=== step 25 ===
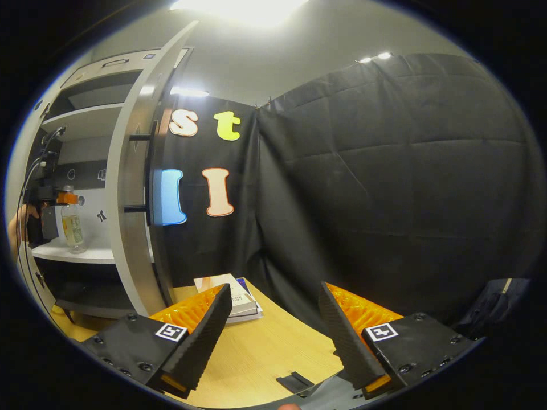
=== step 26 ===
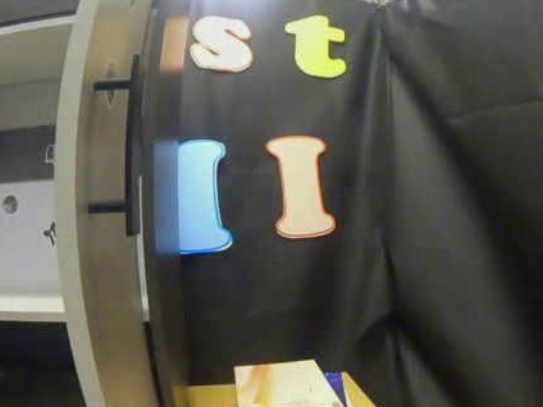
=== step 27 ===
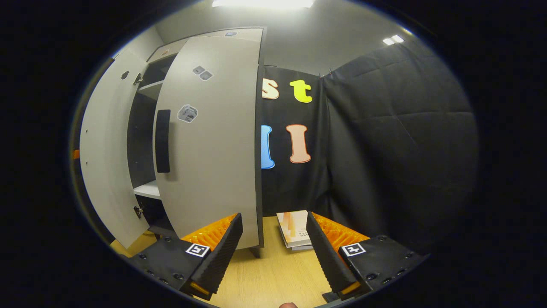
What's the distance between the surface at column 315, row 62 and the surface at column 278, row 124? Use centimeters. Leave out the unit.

103.4

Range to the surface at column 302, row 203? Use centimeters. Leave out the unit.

96.0

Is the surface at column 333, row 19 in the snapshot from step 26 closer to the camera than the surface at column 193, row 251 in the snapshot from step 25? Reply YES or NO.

NO.

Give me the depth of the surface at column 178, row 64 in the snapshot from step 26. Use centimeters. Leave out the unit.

71.2

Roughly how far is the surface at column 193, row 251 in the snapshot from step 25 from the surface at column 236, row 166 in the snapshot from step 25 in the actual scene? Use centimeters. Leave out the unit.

62.9

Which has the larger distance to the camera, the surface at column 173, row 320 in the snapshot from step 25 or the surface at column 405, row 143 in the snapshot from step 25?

surface at column 405, row 143 in the snapshot from step 25

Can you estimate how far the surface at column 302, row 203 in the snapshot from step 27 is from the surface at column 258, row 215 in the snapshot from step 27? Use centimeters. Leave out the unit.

66.3

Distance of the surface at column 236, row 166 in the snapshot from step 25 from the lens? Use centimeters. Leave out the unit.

110.0

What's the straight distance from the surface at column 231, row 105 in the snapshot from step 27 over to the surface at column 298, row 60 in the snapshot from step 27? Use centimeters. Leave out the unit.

133.1

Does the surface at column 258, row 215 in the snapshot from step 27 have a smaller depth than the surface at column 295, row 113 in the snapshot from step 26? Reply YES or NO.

YES.

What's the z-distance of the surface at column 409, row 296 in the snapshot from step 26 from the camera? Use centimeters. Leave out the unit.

99.1

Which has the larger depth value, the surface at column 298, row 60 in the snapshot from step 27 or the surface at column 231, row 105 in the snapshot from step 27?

surface at column 298, row 60 in the snapshot from step 27

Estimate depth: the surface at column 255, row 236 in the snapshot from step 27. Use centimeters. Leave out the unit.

38.4

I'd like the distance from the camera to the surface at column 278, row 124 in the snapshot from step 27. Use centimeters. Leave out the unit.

91.2

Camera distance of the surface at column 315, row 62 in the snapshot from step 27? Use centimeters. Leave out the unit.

110.7

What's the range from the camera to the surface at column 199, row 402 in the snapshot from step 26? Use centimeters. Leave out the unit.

81.9

